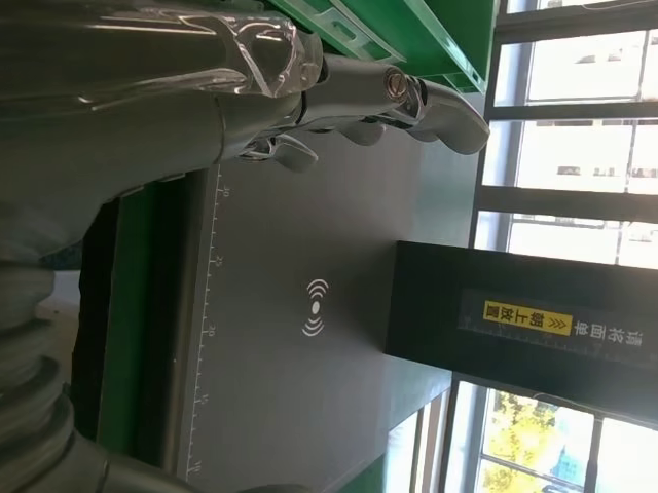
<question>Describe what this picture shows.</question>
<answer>A grey robotic hand is next to a dark flat surface with a ruler scale and a white wave symbol, with a black panel bearing Chinese text, green plastic and bright windows around it.</answer>
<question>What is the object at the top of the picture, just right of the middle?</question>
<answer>It is a green plastic object with raised edges, possibly a crate or bin.</answer>
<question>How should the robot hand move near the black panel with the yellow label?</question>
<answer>Slowly, without bumping it.</answer>
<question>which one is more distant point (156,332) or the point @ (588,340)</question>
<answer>point @ (588,340)</answer>
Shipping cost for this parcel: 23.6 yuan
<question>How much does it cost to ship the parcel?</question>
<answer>23.6 yuan</answer>
